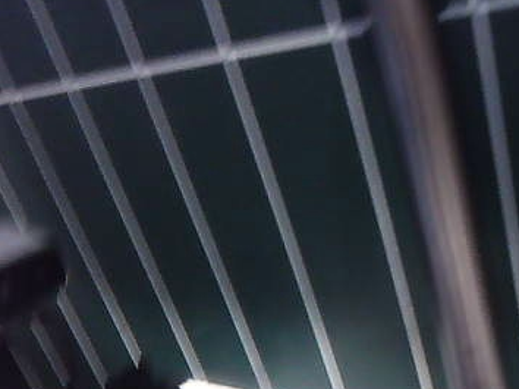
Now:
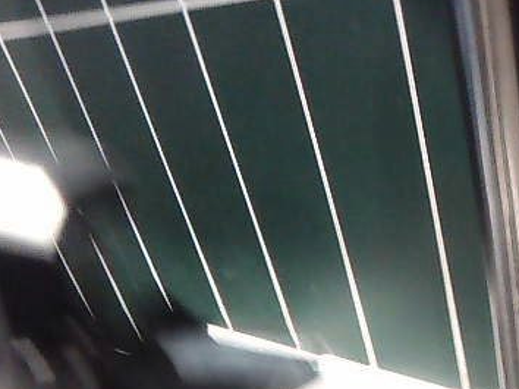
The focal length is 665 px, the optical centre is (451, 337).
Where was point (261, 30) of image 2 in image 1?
[214, 93]
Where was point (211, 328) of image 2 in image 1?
[185, 381]
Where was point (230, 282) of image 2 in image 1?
[201, 337]
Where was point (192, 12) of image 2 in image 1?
[148, 80]
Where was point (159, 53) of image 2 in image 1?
[118, 120]
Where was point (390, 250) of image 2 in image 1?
[353, 296]
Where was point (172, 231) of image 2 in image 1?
[141, 290]
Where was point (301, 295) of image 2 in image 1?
[272, 345]
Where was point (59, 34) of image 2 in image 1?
[21, 106]
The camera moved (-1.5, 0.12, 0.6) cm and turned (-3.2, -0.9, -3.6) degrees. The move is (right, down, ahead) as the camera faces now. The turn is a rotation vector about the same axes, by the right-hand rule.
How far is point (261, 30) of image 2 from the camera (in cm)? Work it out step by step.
Same point in image 1: (214, 93)
Lens distortion: small
Without the rotation = (214, 93) rotated by (3.2, 0.9, 3.6) degrees = (238, 37)
Parallax in x = 238 - 261 = -23 px
Pixels from centre = 238 - 451 = -213 px
Depth = (focal length · move right - pixels from centre · move ahead) / parallax = (665 · (-1.5) - (-213) · 0.6) / (-23) = (-997.5 - (-127.8)) / (-23) = -869.7 / (-23) = 37.8 cm
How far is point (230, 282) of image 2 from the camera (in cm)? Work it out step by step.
Same point in image 1: (201, 337)
Lens distortion: small
Without the rotation = (201, 337) rotated by (3.2, 0.9, 3.6) degrees = (214, 285)
Parallax in x = 214 - 230 = -16 px
Pixels from centre = 214 - 451 = -237 px
Depth = (focal length · move right - pixels from centre · move ahead) / parallax = (665 · (-1.5) - (-237) · 0.6) / (-16) = (-997.5 - (-142.2)) / (-16) = -855.3 / (-16) = 53.5 cm
